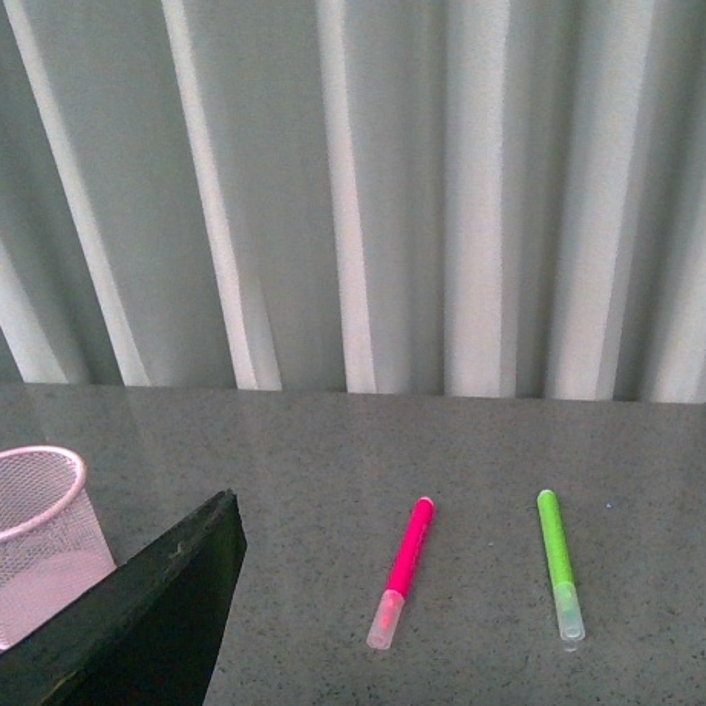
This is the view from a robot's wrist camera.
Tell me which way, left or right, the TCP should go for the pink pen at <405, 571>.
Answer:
left
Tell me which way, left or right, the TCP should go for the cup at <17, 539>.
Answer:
left
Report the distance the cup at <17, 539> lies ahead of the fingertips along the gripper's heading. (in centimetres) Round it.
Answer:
about 16 centimetres
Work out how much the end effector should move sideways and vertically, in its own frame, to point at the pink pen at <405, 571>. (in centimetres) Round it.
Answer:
left: 3 centimetres, down: 26 centimetres
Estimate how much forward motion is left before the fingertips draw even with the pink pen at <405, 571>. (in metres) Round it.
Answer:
about 0.22 metres
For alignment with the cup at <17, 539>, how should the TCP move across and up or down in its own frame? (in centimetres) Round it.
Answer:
left: 23 centimetres, down: 17 centimetres
